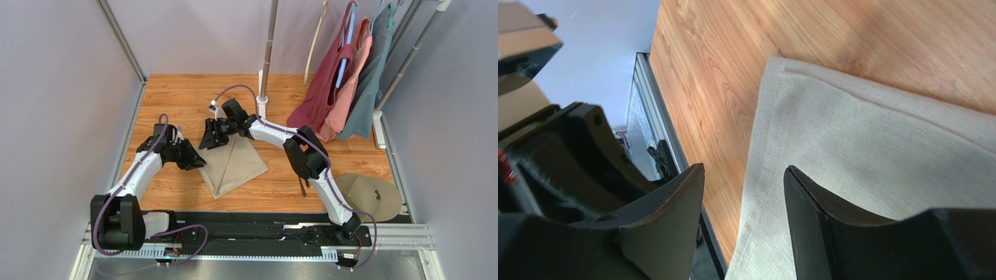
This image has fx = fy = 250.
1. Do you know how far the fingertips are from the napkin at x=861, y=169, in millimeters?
Something like 77 millimetres.
